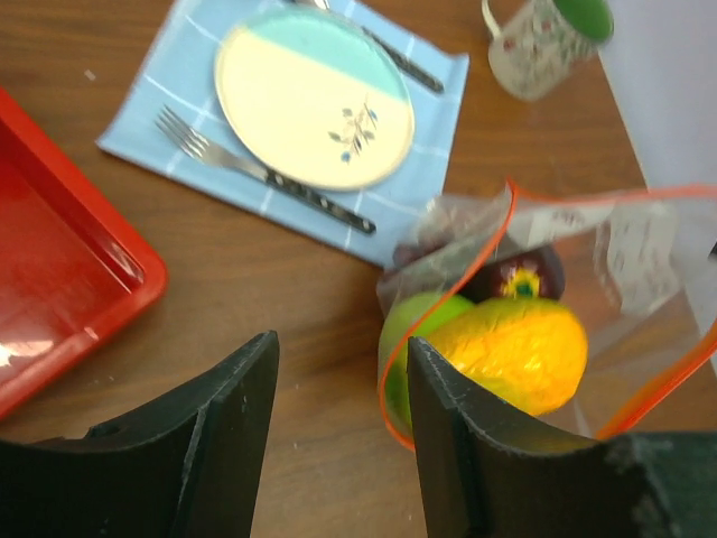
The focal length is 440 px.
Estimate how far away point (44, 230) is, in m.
0.320
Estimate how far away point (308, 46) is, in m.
0.455
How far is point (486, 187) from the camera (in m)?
0.516
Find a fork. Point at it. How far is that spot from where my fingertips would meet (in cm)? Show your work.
Where the fingertips would meet: at (341, 345), depth ≈ 14.8 cm
Fork: at (191, 140), depth ≈ 38.1 cm
Forward = object depth - fingertip depth = 38.1 - 14.8 = 23.3 cm
Right of the fingertips ≈ -14.5 cm
Down from the fingertips ≈ -14.0 cm
Straight-line distance = √(forward² + right² + down²) = √(23.3² + (-14.5)² + (-14.0)²) = 30.8 cm
